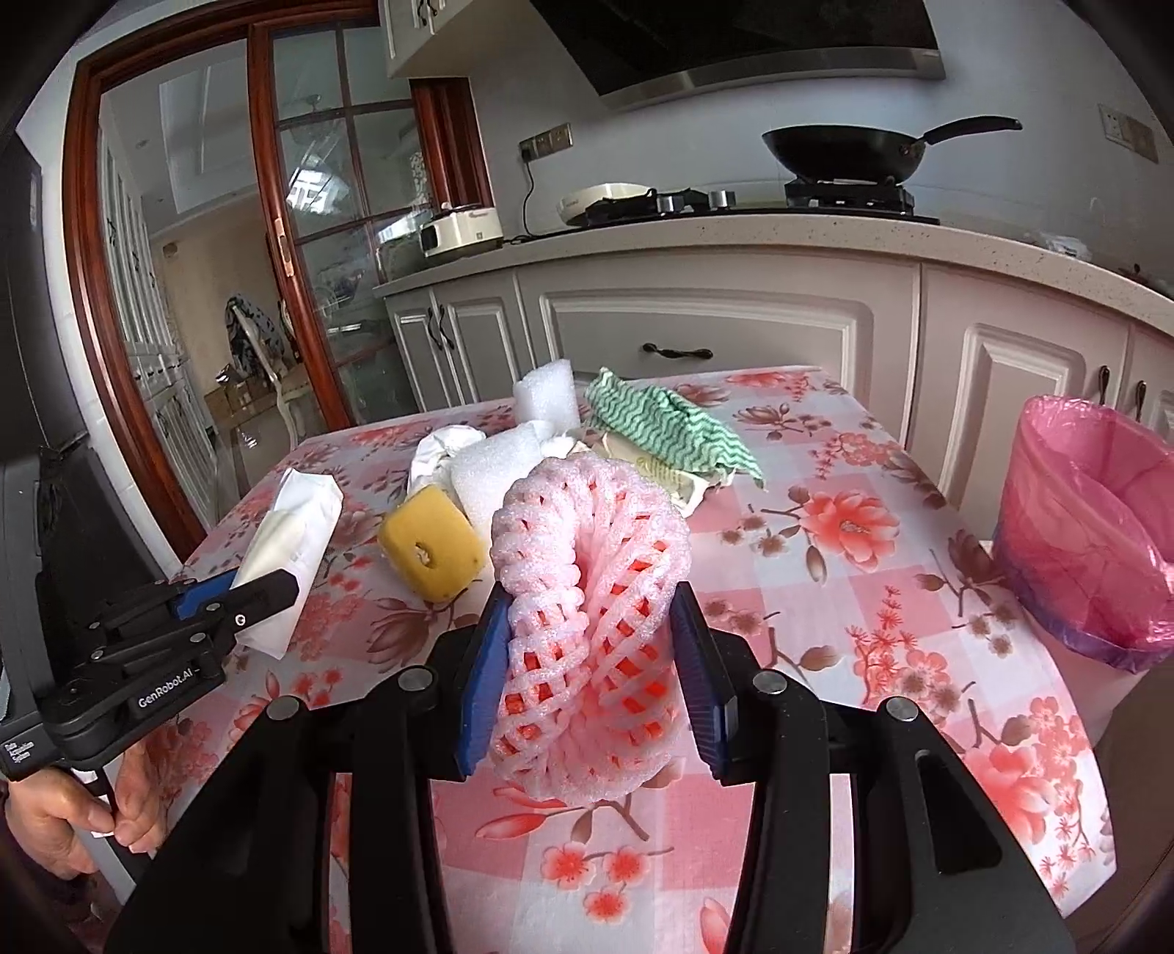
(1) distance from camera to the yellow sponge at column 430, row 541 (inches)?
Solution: 10.8 inches
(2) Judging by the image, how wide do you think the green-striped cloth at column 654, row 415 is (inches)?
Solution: 1.7 inches
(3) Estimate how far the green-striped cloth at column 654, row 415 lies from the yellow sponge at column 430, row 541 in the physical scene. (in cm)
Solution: 16.7 centimeters
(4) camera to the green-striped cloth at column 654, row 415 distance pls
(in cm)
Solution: 29.8 centimeters
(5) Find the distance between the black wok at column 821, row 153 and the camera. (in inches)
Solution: 19.8 inches
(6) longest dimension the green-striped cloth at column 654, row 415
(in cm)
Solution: 14.1 centimeters
